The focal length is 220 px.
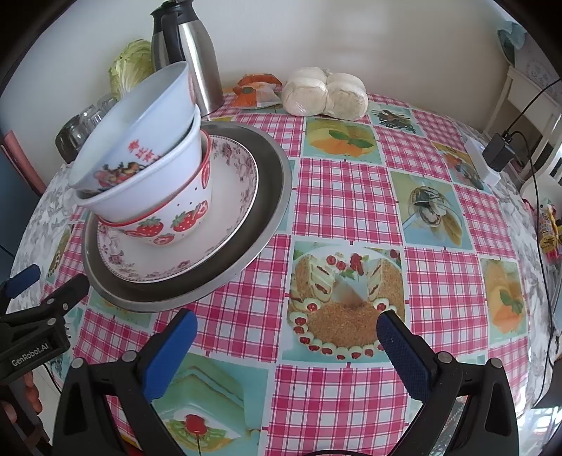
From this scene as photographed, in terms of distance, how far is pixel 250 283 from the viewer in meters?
0.198

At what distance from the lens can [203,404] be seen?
0.144 m

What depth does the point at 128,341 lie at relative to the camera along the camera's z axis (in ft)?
0.542

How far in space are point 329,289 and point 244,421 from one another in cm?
14.5

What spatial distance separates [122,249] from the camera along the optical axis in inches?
6.81

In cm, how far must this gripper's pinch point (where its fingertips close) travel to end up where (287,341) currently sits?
6.2

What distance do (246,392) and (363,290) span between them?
141 millimetres

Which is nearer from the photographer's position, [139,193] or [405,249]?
[139,193]

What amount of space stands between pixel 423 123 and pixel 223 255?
0.490 meters

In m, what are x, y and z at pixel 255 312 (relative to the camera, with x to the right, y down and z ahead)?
(-0.027, 0.058, 0.186)

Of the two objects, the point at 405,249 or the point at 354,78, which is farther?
the point at 354,78

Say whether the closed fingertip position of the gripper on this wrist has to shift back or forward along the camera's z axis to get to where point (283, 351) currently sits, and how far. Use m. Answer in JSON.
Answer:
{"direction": "forward", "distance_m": 0.039}

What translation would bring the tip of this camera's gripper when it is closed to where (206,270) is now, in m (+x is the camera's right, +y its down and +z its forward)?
(-0.056, -0.020, 0.013)

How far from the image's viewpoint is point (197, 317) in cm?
18.3

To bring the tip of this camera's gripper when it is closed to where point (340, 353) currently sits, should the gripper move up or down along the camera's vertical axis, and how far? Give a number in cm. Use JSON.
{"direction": "down", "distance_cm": 5.5}

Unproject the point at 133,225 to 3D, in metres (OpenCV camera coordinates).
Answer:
(-0.102, -0.015, 0.119)

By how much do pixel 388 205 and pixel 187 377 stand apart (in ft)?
0.933

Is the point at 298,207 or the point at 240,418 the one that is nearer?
the point at 240,418

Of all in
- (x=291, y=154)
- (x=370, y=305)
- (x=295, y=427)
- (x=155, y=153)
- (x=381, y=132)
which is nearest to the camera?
(x=155, y=153)

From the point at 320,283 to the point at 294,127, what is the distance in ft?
0.825

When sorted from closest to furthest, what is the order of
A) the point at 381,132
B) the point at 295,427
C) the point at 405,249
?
the point at 295,427 < the point at 405,249 < the point at 381,132

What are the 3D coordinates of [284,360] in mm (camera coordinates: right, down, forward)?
(0, 96, 165)

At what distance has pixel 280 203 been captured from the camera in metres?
0.165

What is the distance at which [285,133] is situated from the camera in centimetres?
30.1

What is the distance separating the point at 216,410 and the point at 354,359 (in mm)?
130

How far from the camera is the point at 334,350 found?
16.7cm

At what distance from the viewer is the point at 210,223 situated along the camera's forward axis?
19.7 cm
